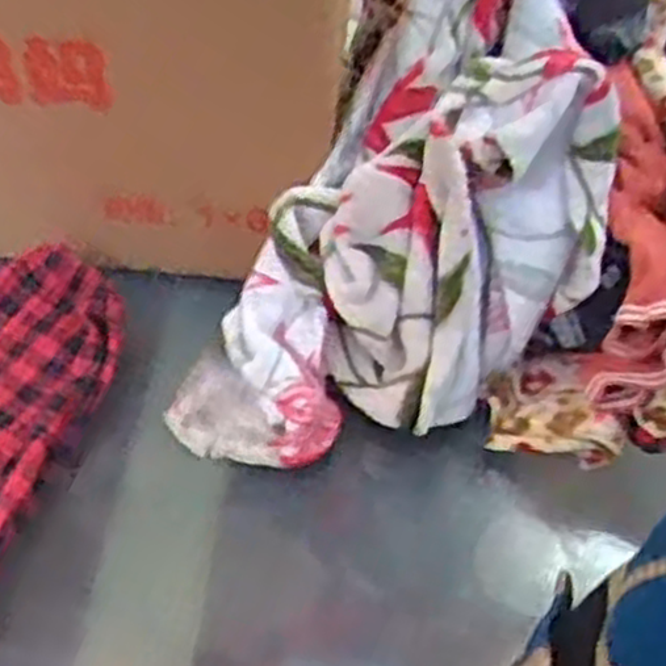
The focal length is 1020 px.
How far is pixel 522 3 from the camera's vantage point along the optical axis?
2.165 feet

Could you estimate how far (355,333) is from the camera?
0.619 meters

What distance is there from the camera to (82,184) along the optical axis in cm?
65.0

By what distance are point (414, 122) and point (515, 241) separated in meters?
0.095

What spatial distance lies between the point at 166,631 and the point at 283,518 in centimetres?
9.4

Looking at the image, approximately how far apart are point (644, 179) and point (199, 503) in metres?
0.343

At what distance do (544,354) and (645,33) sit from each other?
0.250 metres

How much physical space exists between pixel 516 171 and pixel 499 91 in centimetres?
5.0

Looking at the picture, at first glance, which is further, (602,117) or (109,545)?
(602,117)

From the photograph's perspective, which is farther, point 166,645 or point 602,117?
point 602,117

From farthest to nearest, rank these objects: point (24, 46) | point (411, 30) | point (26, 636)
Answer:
point (411, 30) → point (24, 46) → point (26, 636)

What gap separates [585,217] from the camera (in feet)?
2.004

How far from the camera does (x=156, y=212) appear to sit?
66.4 cm

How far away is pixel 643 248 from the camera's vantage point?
1.955ft

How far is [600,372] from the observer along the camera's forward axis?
599 millimetres

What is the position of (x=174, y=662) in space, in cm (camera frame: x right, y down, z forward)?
(-8.1, 16.7, 51.7)

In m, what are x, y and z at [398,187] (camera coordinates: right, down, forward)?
(0.039, -0.086, 0.606)

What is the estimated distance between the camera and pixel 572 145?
0.599 m

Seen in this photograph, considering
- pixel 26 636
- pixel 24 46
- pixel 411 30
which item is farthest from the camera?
pixel 411 30

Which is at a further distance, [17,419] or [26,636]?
[17,419]

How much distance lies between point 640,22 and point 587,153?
0.169m

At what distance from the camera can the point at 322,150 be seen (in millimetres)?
710

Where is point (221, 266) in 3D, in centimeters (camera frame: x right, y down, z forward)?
(-7.7, -4.6, 70.3)
